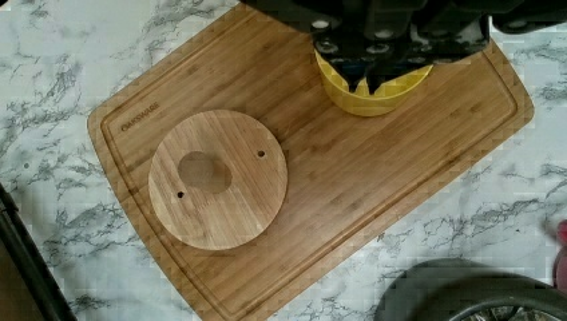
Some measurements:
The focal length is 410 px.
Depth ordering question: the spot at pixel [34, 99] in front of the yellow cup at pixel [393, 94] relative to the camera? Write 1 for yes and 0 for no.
0

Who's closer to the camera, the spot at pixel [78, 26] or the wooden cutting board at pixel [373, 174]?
the wooden cutting board at pixel [373, 174]

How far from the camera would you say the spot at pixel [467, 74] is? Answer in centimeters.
approx. 43.7 cm

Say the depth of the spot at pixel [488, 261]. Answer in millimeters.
approx. 419 mm

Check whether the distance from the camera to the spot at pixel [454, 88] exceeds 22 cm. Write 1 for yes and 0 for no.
1

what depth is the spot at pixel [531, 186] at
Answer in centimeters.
approx. 42.7 cm

